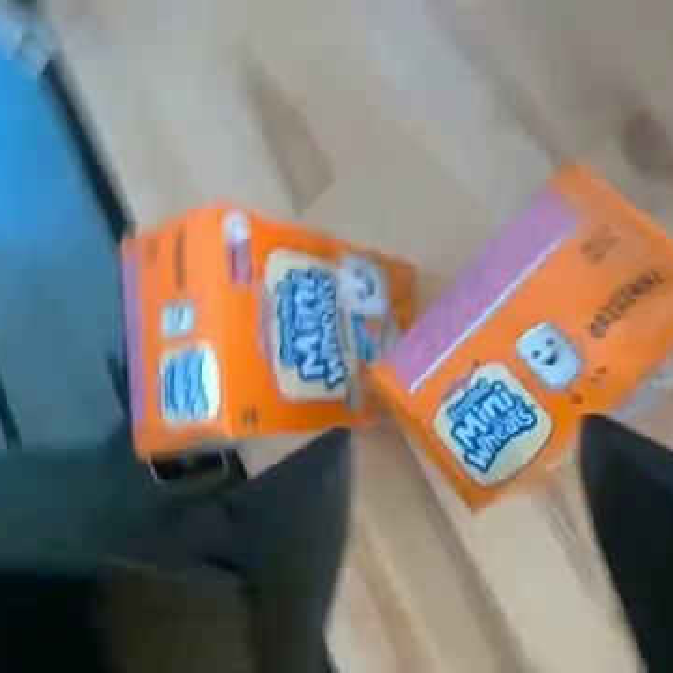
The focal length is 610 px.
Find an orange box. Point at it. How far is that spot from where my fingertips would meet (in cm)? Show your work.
Where the fingertips would meet: pixel (467, 439), depth: about 10.9 cm
Orange box: pixel (576, 320), depth: about 12.6 cm
Forward = object depth - fingertip depth = 12.6 - 10.9 = 1.7 cm
Right of the fingertips: about 2.4 cm
Down from the fingertips: about -2.2 cm
Distance = sqrt(forward^2 + right^2 + down^2) = sqrt(1.7^2 + 2.4^2 + (-2.2)^2) = 3.7 cm
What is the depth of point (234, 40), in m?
0.344
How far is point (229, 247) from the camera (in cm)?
18.6
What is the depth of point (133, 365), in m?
0.195
